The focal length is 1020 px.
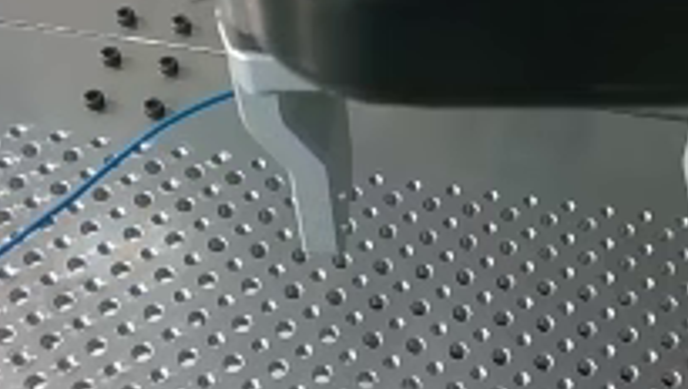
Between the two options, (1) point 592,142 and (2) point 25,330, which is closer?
(2) point 25,330

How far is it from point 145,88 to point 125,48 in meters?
0.031

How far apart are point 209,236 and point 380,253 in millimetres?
82

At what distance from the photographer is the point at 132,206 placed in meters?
0.507

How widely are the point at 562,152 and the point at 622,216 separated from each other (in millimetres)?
48

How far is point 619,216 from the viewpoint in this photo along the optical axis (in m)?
0.511

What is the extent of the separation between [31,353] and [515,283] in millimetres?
221

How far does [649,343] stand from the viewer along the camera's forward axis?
0.471 meters

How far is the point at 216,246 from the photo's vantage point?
0.495m

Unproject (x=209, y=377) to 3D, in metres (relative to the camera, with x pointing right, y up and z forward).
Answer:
(-0.059, -0.080, 0.456)

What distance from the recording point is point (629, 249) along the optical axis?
19.68 inches

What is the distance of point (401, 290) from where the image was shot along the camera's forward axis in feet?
1.587

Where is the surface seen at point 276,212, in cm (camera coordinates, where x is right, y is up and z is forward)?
(-3.3, -0.9, 50.6)

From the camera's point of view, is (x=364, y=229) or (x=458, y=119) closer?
(x=364, y=229)

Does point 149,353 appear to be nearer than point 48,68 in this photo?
Yes

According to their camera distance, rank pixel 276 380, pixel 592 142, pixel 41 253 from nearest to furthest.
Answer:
pixel 276 380 < pixel 41 253 < pixel 592 142

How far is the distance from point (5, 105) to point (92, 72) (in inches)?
1.82

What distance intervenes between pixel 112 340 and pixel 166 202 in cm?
7.6

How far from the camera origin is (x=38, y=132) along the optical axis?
0.530 m

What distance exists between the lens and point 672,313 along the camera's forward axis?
18.90 inches

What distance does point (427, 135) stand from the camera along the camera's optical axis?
53.7 cm

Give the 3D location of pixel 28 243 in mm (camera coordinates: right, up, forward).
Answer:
(-146, -23, 493)

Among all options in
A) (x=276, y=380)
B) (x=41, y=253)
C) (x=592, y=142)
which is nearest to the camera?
(x=276, y=380)
